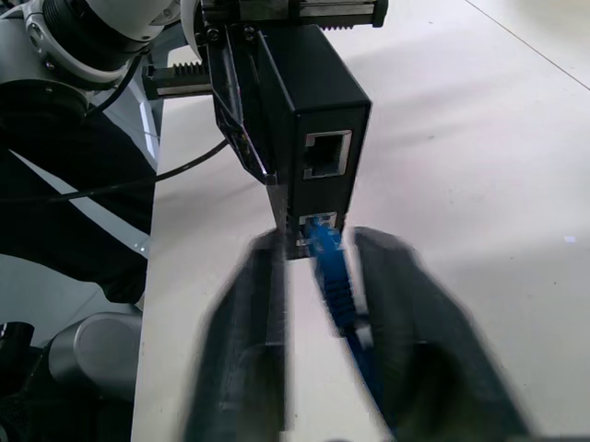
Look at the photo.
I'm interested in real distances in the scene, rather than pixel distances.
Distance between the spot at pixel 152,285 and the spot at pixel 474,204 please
About 23.6cm.
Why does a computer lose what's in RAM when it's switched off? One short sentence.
Ordinary RAM is volatile, so it needs power to keep its data.
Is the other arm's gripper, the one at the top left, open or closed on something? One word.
Closed
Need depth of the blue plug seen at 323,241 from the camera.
About 9.2cm.
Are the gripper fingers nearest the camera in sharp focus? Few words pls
No, they're blurry.
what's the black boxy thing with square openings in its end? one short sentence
It's a small black box with network-style ports, held by another robot gripper.
